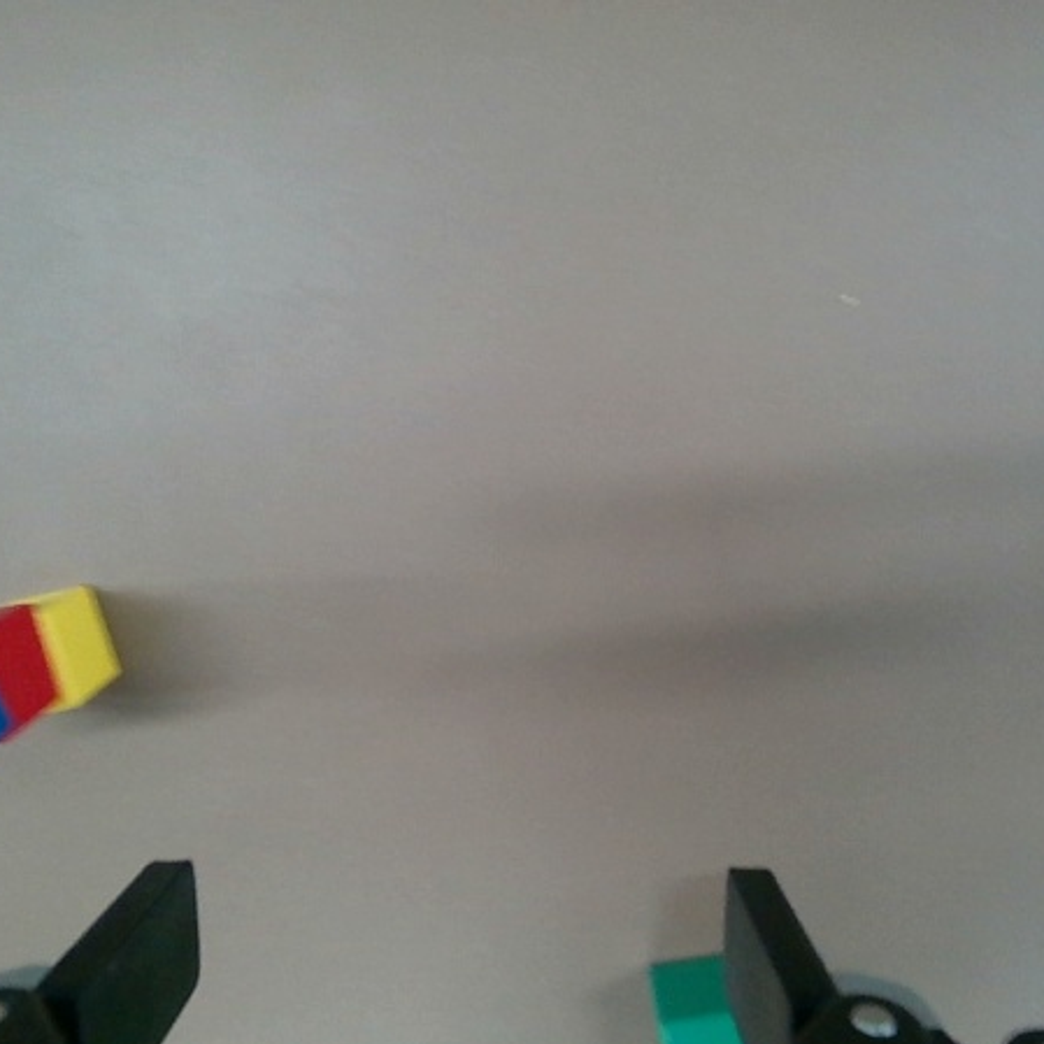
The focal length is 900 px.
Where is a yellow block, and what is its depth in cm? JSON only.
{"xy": [68, 617], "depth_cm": 43.3}
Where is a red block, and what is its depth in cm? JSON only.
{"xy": [1, 638], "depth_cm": 38.4}
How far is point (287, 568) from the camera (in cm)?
45.6
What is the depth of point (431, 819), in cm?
49.0
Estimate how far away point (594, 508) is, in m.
0.453
